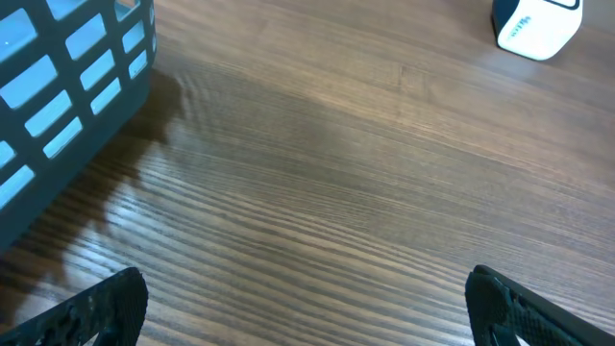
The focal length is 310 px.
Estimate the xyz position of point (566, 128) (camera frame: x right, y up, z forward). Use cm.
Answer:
(31.6, 5.5, 37.7)

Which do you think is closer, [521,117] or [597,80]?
[521,117]

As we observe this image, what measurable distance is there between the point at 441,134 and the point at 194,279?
0.267m

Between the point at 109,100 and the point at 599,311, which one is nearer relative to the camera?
the point at 109,100

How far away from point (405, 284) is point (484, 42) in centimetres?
37.8

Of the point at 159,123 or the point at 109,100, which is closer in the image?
the point at 109,100

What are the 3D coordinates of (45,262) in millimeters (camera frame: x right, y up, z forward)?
(-160, -54, 188)

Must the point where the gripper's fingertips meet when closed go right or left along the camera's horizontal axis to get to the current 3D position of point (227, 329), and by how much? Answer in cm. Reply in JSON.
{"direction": "left", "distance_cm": 4.9}

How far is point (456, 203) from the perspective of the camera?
11.07 inches

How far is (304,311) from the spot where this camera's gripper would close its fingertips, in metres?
0.126

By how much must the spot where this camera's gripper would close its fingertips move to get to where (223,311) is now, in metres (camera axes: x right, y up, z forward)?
(-0.053, -0.054, 0.102)

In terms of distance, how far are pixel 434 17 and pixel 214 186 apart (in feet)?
1.299

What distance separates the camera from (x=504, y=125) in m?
0.352

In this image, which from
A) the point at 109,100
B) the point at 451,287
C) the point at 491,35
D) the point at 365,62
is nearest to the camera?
the point at 109,100

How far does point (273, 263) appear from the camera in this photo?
0.219 metres

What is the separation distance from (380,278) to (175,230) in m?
0.151

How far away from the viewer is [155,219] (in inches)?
8.48

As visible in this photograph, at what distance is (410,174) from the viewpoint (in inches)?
11.26

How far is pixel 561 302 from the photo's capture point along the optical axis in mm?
254

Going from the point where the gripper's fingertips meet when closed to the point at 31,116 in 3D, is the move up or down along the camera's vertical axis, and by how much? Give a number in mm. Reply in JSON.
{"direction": "up", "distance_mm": 60}

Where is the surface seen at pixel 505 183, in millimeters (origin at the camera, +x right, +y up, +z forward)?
(196, -9, 307)

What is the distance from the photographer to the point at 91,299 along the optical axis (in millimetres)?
72

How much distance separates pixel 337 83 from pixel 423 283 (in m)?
0.207

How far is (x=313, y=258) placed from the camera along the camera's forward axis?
0.227 meters

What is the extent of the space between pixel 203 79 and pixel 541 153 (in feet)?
1.200

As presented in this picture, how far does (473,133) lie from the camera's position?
0.334 m

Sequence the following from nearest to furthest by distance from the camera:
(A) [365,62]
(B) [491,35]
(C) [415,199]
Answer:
(C) [415,199]
(A) [365,62]
(B) [491,35]
